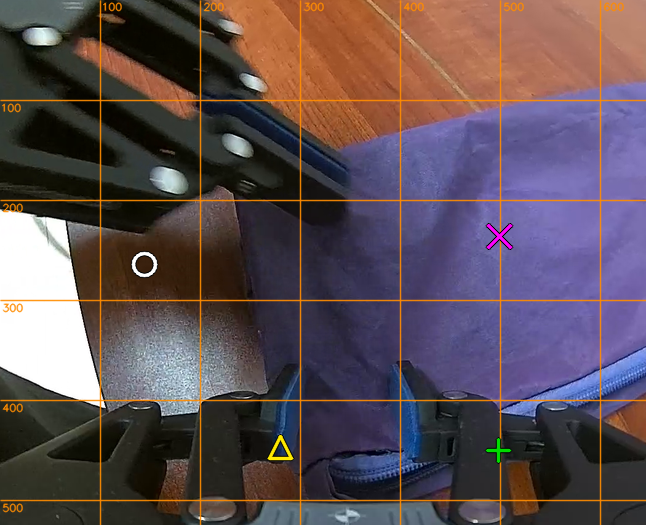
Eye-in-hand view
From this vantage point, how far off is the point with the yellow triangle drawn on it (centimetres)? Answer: 8.9 centimetres
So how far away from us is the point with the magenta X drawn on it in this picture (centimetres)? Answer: 18.7 centimetres
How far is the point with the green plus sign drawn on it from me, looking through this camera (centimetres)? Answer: 7.0 centimetres
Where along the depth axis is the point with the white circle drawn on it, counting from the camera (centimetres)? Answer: 20.3 centimetres
